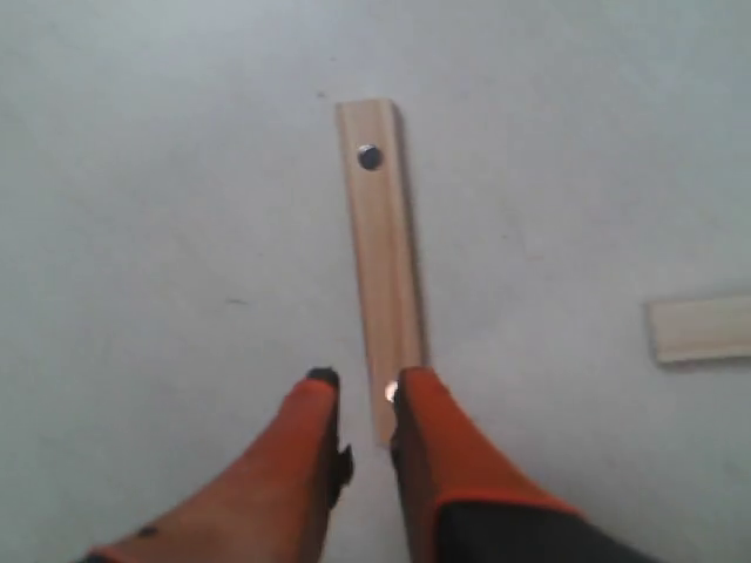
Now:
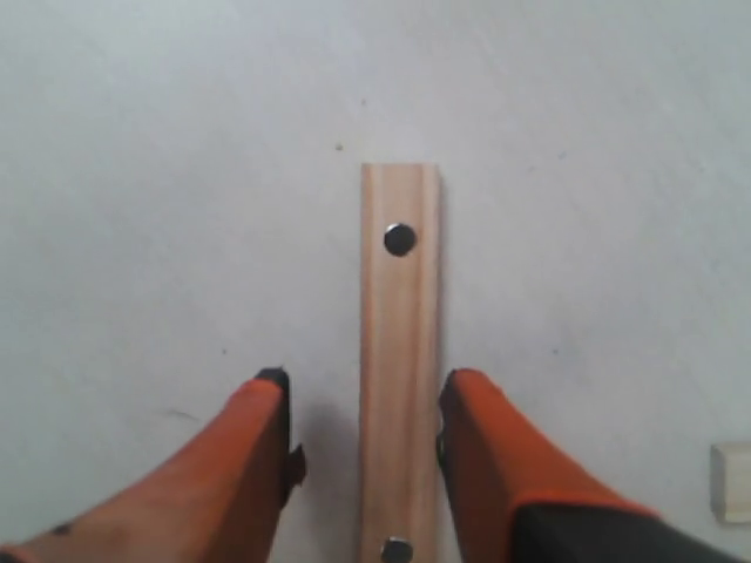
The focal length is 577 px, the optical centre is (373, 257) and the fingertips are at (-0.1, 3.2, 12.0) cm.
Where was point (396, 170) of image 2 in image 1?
[360, 106]
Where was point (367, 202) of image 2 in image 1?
[343, 132]
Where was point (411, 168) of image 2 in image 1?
[371, 103]
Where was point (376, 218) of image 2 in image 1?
[350, 144]
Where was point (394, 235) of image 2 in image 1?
[366, 155]
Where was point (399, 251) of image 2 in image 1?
[371, 167]
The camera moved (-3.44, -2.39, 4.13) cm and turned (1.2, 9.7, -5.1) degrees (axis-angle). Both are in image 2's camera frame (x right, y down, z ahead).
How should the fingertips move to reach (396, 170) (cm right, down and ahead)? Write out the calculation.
Match in image 1: (360, 106)
Lens distortion: small
With the camera's turn undone = (360, 106) rotated by (-1.2, -9.7, 5.1) degrees = (275, 112)
Disparity in x = 275 - 396 = -121 px
Pixels from centre = 275 - 373 = -98 px
Depth = (focal length * move right - pixels from centre * move ahead) / disparity = (577 * (-3.44) - (-98) * 4.13) / (-121) = (-1984.88 - (-404.74)) / (-121) = -1580.14 / (-121) = 13.1 cm
Right of the camera = (x - centre x) * depth / focal length = (396 - 373) * 13.1 / 577 = 0.5 cm
Down from the camera = (y - centre y) * depth / focal length = (170 - 257) * 13.1 / 577 = -2.0 cm
Offset = (right, down, depth) - fingertips = (0.5, -2.0, 13.1) - (-0.1, 3.2, 12.0) = (0.6, -5.2, 1.1) cm
Would the fingertips close on that exact spot? no
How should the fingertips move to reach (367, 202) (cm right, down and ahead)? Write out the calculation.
Match in image 1: (343, 132)
Lens distortion: small
With the camera's turn undone = (343, 132) rotated by (-1.2, -9.7, 5.1) degrees = (255, 135)
Disparity in x = 255 - 367 = -112 px
Pixels from centre = 255 - 373 = -118 px
Depth = (focal length * move right - pixels from centre * move ahead) / disparity = (577 * (-3.44) - (-118) * 4.13) / (-112) = (-1984.88 - (-487.34)) / (-112) = -1497.54 / (-112) = 13.4 cm
Right of the camera = (x - centre x) * depth / focal length = (367 - 373) * 13.4 / 577 = -0.1 cm
Down from the camera = (y - centre y) * depth / focal length = (202 - 257) * 13.4 / 577 = -1.3 cm
Offset = (right, down, depth) - fingertips = (-0.1, -1.3, 13.4) - (-0.1, 3.2, 12.0) = (0.0, -4.5, 1.4) cm
Would the fingertips close on that exact spot? no
